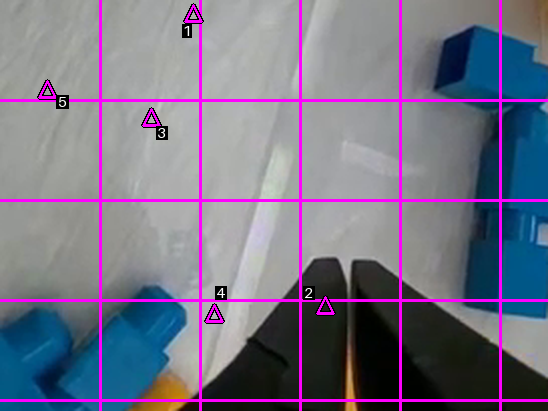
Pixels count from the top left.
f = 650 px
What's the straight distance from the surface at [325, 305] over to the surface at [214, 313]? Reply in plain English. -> My estimate is 24.8 cm.
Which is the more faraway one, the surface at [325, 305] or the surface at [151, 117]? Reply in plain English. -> The surface at [151, 117] is further.
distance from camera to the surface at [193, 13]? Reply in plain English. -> It's about 32.7 cm away.
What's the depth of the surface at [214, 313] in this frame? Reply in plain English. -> Around 32.7 cm.
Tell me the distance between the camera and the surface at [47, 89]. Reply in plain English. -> Estimated at 30.8 cm.
